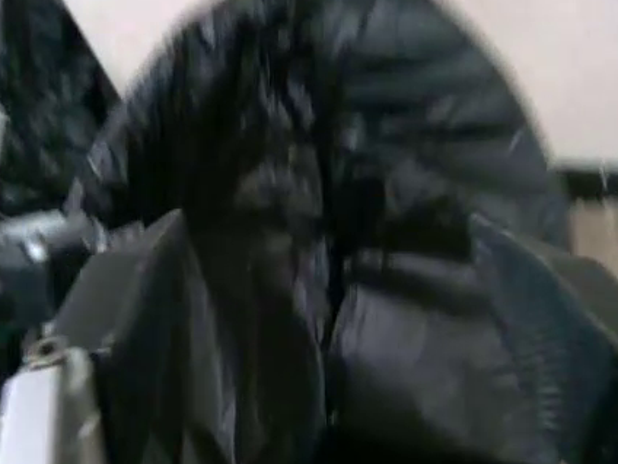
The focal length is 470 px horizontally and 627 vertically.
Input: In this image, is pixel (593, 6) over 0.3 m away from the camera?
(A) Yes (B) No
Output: (A) Yes
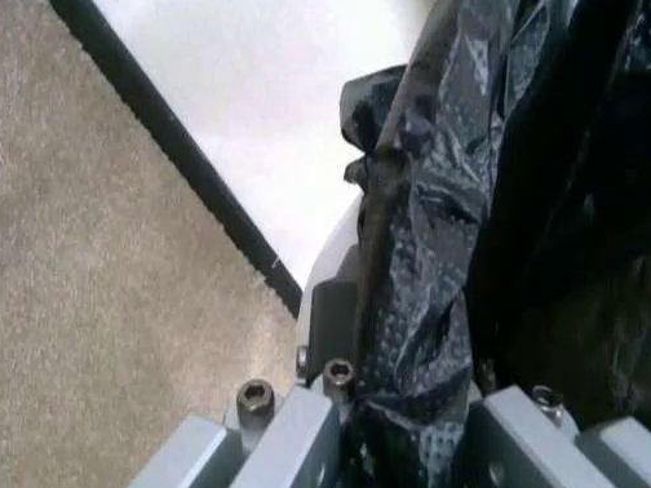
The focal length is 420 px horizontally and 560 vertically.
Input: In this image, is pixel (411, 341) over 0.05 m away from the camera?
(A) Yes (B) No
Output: (A) Yes
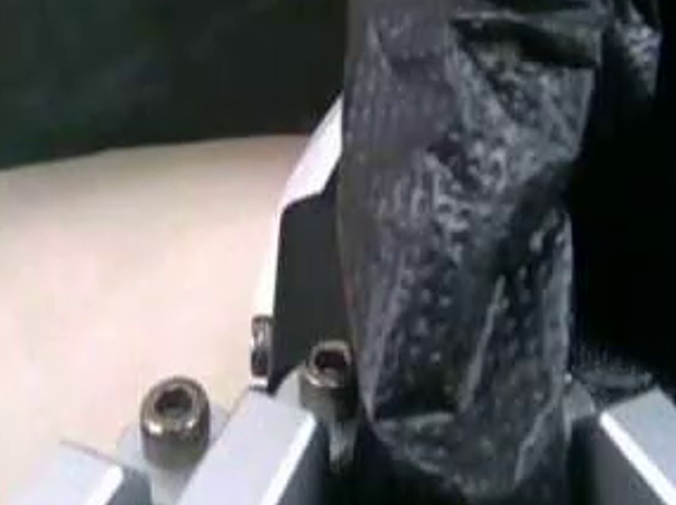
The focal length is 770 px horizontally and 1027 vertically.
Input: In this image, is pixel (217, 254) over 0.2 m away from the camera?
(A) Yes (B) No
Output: (A) Yes
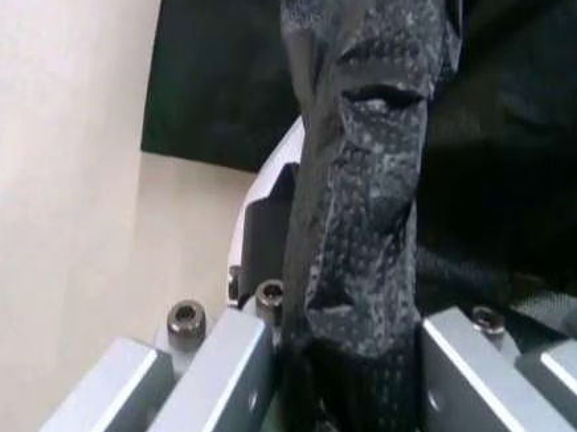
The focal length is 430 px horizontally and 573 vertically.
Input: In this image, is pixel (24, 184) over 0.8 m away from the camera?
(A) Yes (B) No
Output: (B) No
